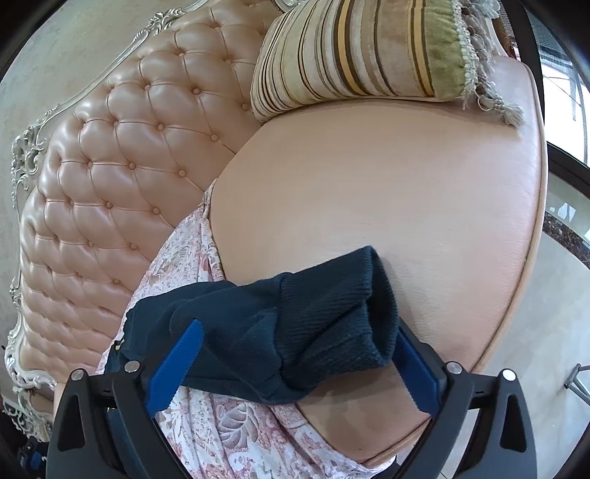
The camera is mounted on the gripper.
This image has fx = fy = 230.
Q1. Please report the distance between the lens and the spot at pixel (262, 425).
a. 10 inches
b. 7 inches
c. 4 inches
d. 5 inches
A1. d

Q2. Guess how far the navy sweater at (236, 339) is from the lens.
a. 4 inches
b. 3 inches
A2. a

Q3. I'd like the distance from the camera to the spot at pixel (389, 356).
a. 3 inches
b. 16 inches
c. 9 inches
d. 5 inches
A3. a

